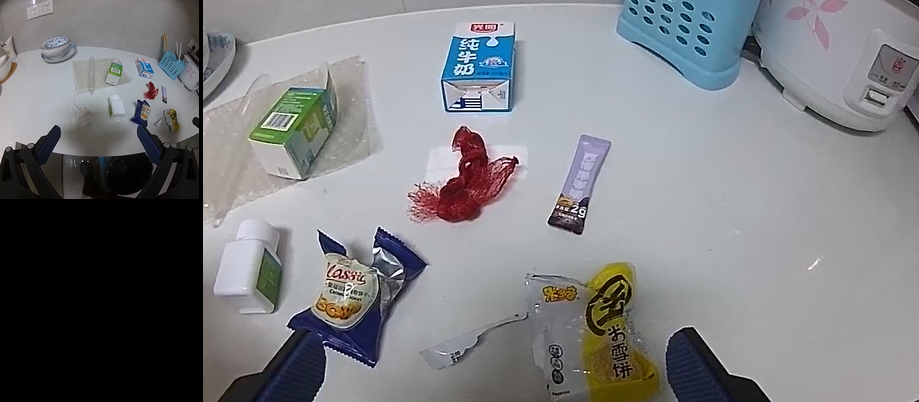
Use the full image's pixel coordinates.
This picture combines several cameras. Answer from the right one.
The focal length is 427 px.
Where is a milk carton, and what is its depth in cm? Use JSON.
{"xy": [480, 68], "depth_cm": 37.8}
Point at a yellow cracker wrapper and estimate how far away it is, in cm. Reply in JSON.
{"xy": [593, 344], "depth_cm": 25.7}
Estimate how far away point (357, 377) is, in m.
0.265
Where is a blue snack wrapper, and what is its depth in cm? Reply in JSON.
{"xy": [355, 295], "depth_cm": 26.3}
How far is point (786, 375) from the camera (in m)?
0.240
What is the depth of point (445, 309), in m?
0.292
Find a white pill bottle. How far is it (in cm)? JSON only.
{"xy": [251, 271], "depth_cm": 27.2}
